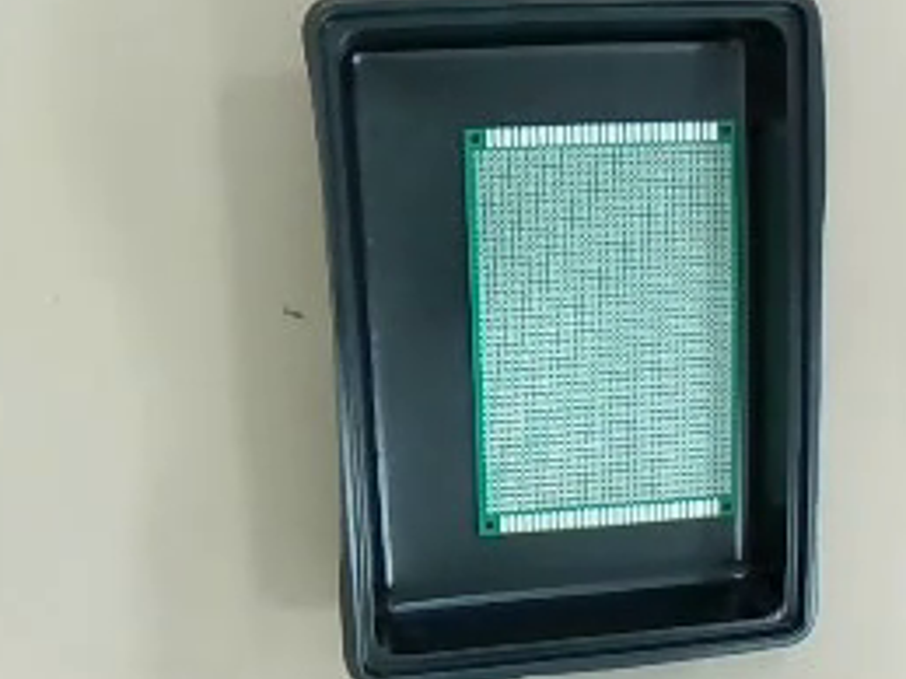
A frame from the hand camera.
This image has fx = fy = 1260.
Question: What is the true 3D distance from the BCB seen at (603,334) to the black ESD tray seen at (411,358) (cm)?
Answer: Around 5.6 centimeters

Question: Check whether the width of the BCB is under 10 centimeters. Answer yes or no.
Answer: Yes

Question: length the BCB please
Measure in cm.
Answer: Around 11.9 centimeters

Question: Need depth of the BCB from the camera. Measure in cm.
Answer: Around 36.0 centimeters

